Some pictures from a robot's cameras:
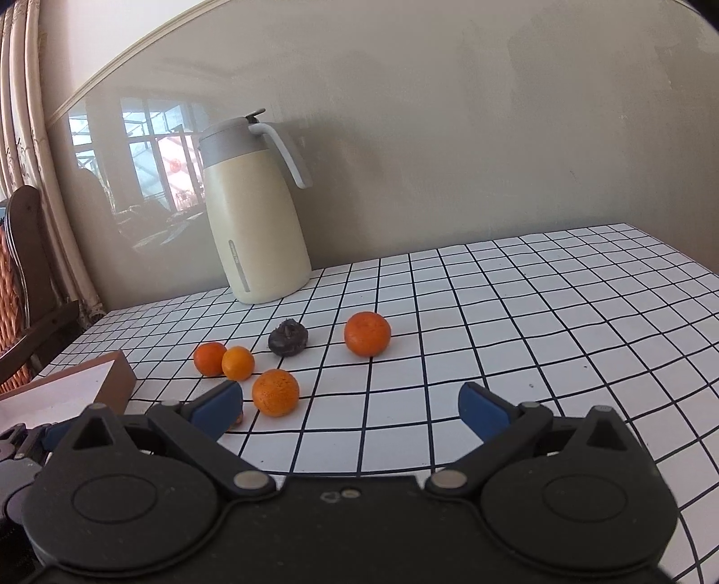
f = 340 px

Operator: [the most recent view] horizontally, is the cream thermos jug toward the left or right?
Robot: left
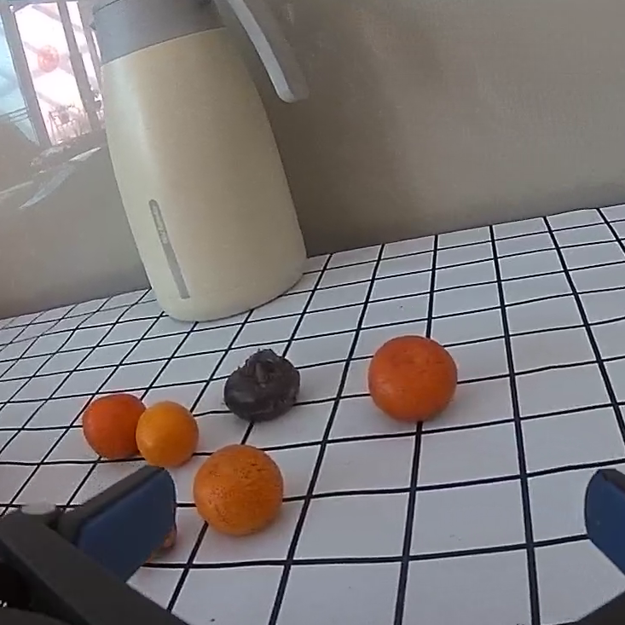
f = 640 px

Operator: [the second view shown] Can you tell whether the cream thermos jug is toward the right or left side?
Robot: left
